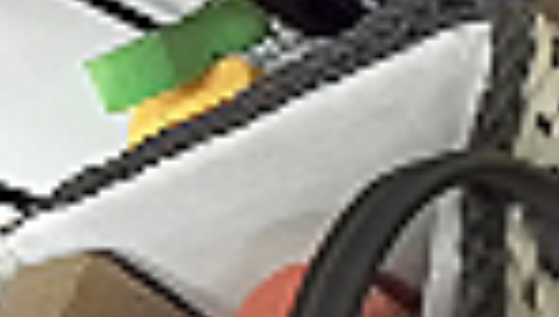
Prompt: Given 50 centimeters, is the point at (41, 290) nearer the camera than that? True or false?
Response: true

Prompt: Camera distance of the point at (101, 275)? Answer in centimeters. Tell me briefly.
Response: Depth: 36.0 centimeters.

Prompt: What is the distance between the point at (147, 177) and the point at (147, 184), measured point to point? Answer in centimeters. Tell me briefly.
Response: roughly 0.5 centimeters

